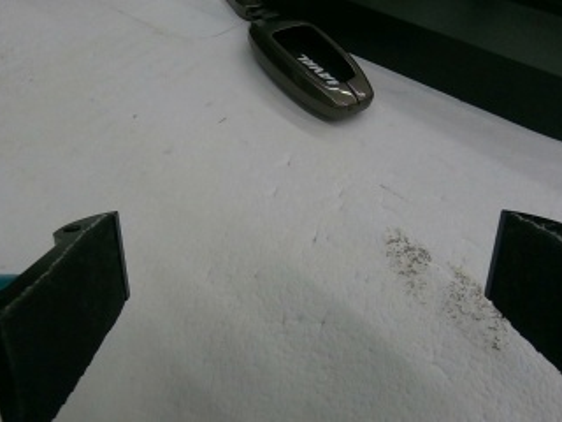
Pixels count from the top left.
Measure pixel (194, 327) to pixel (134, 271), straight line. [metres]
0.031 metres
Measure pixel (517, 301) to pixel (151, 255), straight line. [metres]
0.115 metres
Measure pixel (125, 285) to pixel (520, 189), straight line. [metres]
0.169 metres
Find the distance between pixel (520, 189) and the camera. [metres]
0.174 metres
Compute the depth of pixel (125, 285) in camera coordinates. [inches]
3.6 inches
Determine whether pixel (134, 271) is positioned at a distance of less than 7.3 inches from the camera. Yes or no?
yes
